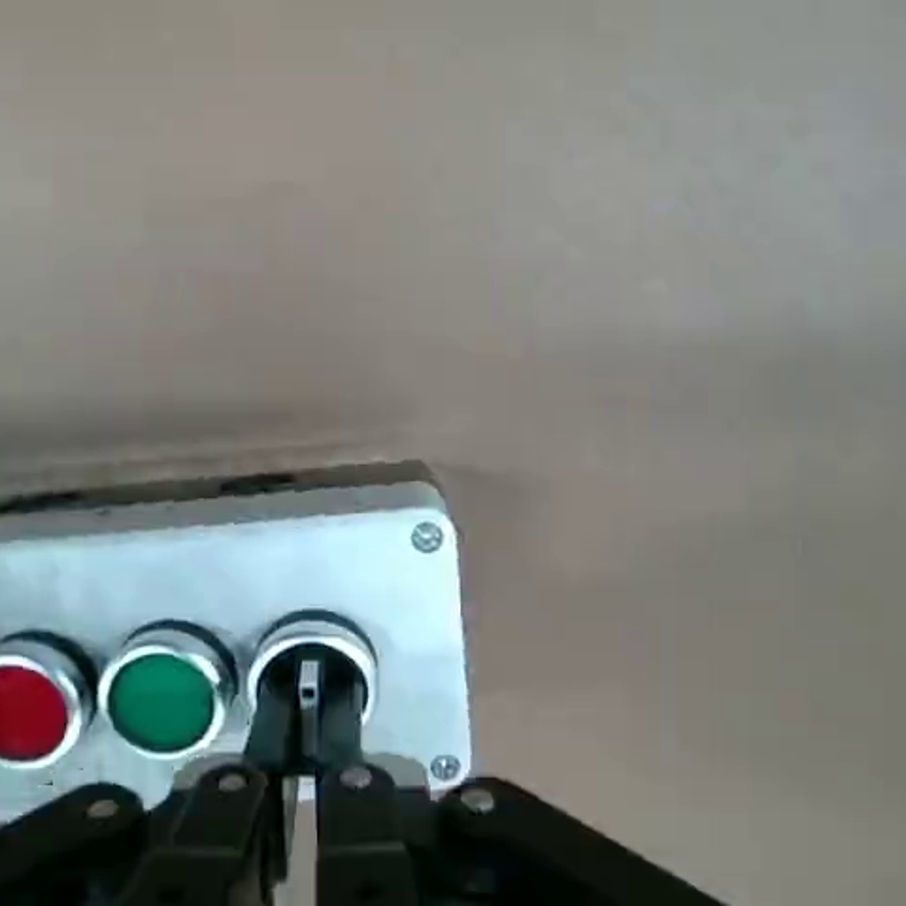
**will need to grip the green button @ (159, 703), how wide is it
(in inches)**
0.9

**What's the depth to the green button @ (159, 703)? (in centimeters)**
15.9

